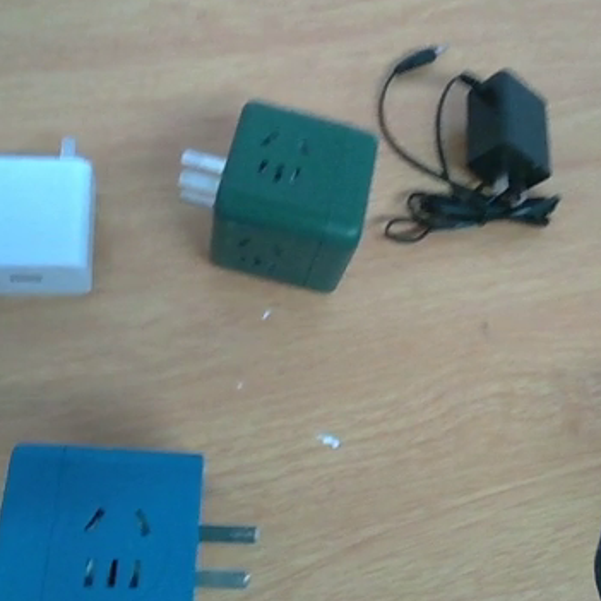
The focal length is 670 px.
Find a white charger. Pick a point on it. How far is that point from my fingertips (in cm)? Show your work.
Where the fingertips would meet: at (290, 535), depth ~ 9.5 cm
White charger: at (26, 225), depth ~ 26.5 cm
Forward = object depth - fingertip depth = 26.5 - 9.5 = 17.0 cm
Right of the fingertips ~ -10.4 cm
Down from the fingertips ~ -6.3 cm
Straight-line distance = sqrt(forward**2 + right**2 + down**2) = sqrt(17.0**2 + (-10.4)**2 + (-6.3)**2) = 20.9 cm
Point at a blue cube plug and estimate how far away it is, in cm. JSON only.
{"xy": [95, 574], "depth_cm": 19.1}
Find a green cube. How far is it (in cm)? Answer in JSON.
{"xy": [291, 196], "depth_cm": 25.3}
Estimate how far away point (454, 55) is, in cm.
37.3
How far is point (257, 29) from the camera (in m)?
0.359
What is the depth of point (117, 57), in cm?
33.9
